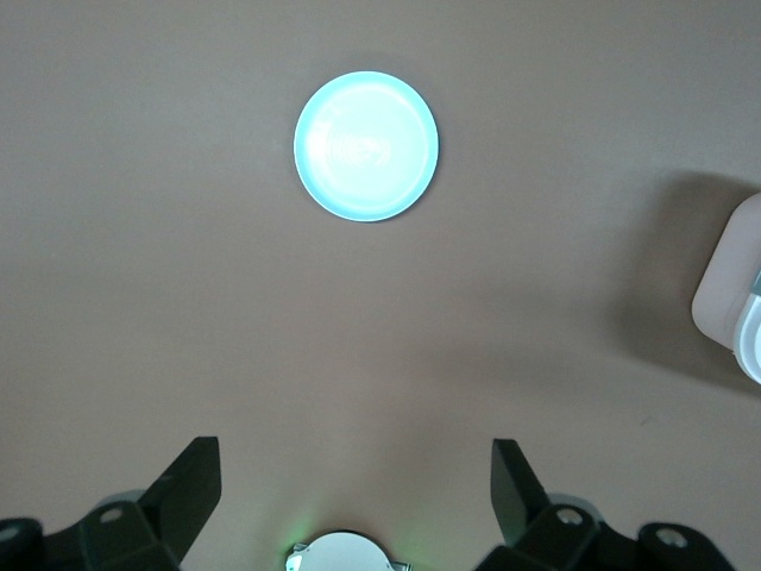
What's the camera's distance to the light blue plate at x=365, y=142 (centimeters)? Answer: 59.5 centimeters.
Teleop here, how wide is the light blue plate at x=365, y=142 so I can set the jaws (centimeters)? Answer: 18.5 centimeters.
